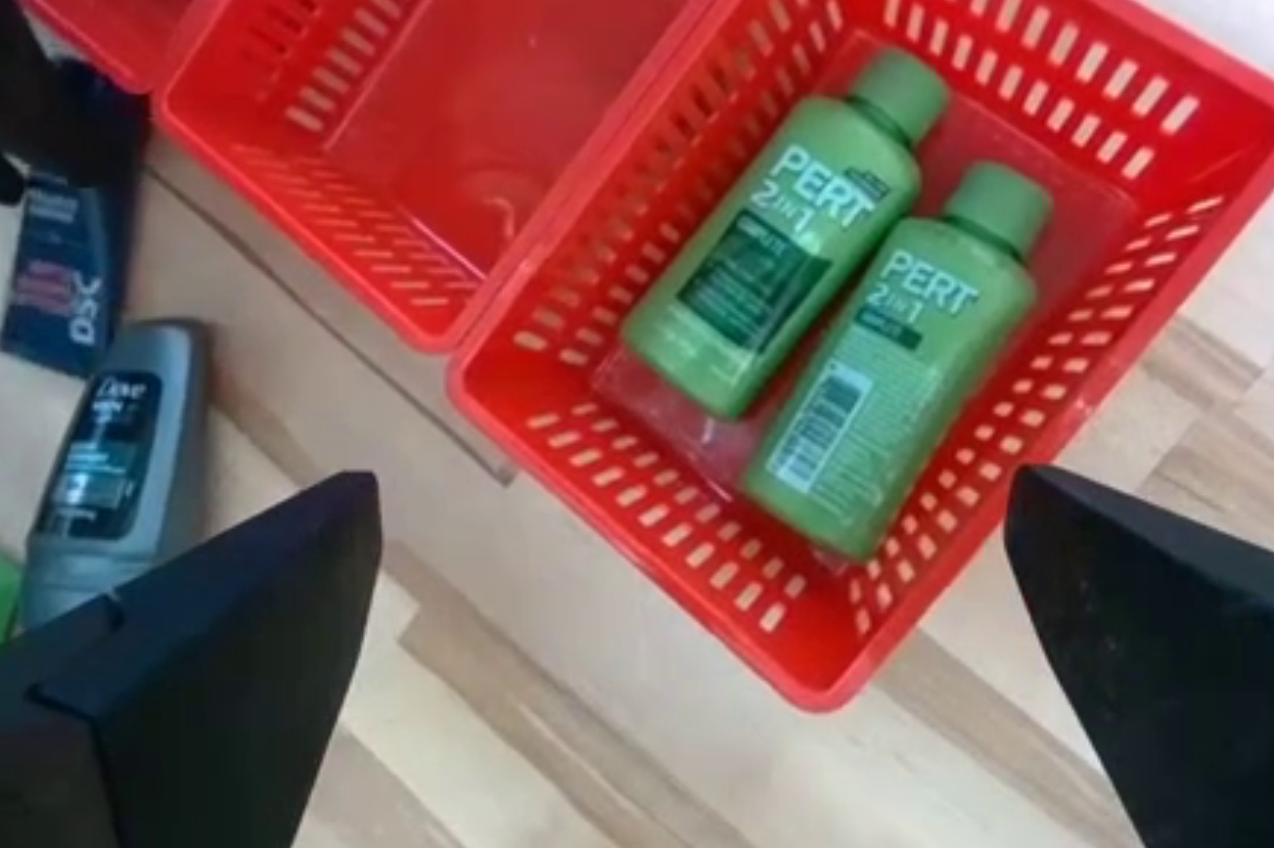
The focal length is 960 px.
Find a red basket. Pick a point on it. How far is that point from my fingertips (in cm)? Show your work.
Where the fingertips would meet: pixel (718, 526), depth ≈ 10.9 cm
Red basket: pixel (1105, 101), depth ≈ 21.5 cm
Forward = object depth − fingertip depth = 21.5 − 10.9 = 10.6 cm
Right of the fingertips ≈ 9.8 cm
Down from the fingertips ≈ -7.8 cm
Total distance = √(forward² + right² + down²) = √(10.6² + 9.8² + (-7.8)²) = 16.4 cm
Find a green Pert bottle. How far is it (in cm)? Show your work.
Location: (823, 192)
Opposite edges: (669, 381), (925, 68)
Size in the image = √((925 − 669)² + (381 − 68)²) = 404 px
True size ≈ 9.8 cm
Depth = focal length × true size / size in the image = 960 × 9.8 / 404 = 23.3 cm
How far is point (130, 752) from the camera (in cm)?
6.2
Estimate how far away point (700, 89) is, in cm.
22.1
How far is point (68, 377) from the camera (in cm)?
32.3
